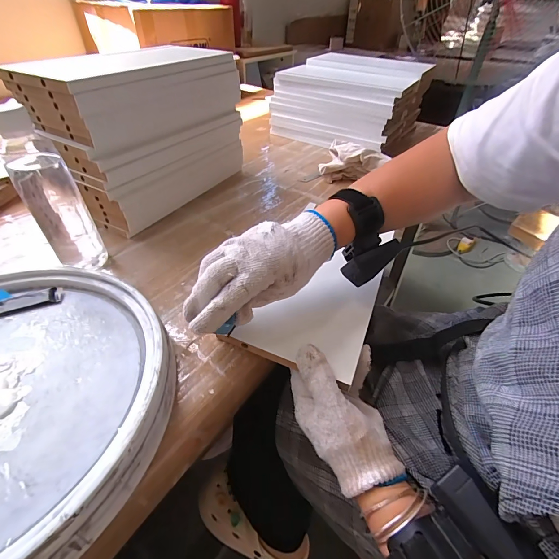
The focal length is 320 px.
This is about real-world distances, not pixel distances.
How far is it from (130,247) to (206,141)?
0.230m

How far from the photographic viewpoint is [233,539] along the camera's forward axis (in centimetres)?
61.3

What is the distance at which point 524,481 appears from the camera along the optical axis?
0.526 ft

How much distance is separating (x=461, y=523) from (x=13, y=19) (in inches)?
64.95

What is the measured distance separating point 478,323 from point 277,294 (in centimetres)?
24.3

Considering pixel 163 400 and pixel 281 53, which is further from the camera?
pixel 281 53

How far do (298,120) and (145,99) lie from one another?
1.530 ft

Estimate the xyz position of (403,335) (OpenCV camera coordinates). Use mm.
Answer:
(170, 77, 435)

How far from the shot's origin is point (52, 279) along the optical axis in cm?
35.8

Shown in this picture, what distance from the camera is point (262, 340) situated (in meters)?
0.313

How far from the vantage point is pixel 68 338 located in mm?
305

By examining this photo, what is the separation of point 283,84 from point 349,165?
31.6 centimetres

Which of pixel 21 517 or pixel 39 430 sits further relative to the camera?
pixel 39 430

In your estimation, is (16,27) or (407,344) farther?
(16,27)

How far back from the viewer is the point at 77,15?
1088 millimetres

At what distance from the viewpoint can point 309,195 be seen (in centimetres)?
58.7

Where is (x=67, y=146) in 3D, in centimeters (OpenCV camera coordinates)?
(-27.3, -17.2, 40.7)

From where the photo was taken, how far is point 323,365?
0.283 metres

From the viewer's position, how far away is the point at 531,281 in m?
0.214

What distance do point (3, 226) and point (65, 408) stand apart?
15.50 inches

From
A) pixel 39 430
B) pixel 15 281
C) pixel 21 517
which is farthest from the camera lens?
pixel 15 281

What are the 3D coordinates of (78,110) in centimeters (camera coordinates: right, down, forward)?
(-22.7, -19.1, 35.6)

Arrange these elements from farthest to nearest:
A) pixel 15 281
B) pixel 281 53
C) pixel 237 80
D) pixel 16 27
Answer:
1. pixel 281 53
2. pixel 16 27
3. pixel 237 80
4. pixel 15 281
